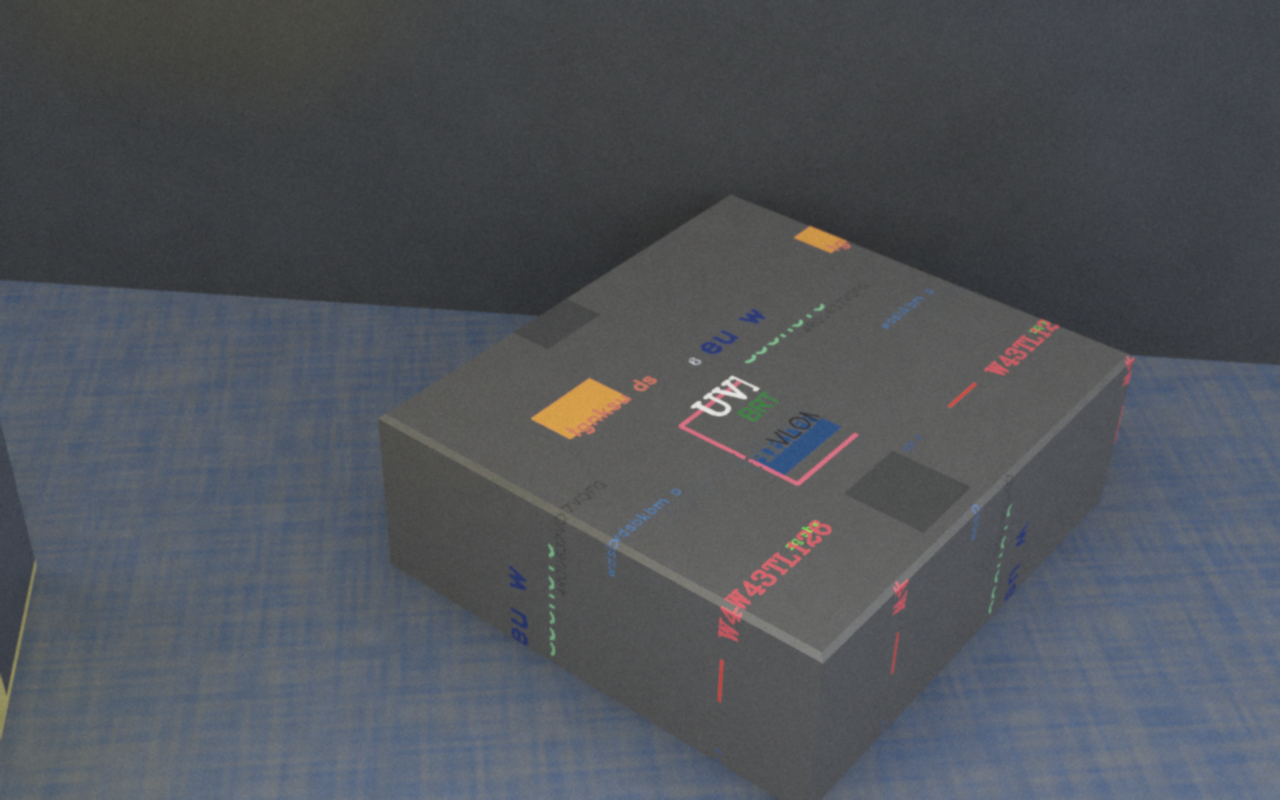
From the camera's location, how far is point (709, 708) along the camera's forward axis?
0.231m

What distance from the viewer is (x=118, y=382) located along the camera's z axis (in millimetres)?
305

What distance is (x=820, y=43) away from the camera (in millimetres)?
287

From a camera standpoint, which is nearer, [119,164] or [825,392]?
[825,392]

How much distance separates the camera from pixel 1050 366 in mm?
262

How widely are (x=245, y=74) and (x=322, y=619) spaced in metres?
0.101

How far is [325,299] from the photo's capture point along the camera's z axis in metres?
0.326

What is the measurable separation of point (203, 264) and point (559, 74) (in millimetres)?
80

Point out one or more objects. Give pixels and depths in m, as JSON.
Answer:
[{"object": "box", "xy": [754, 484], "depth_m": 0.238}]

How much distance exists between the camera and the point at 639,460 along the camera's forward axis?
0.793ft

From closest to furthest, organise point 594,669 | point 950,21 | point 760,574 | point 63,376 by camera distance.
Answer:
point 760,574
point 594,669
point 950,21
point 63,376

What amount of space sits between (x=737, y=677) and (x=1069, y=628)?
2.46 inches

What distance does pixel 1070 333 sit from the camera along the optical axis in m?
0.269

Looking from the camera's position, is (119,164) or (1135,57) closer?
(1135,57)

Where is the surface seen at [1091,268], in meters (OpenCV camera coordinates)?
(0.080, -0.023, 0.307)

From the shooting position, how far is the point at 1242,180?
295 mm

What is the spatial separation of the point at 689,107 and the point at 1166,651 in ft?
0.389

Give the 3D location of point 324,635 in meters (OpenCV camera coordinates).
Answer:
(-0.046, 0.035, 0.255)
